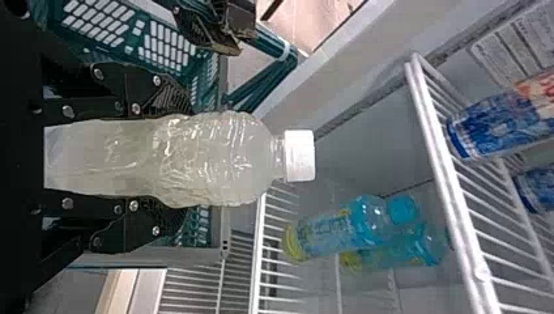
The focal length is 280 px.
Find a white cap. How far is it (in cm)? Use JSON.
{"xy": [298, 138], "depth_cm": 16.3}
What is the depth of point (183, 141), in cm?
14.6
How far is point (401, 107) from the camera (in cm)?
38.6
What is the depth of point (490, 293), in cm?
17.9
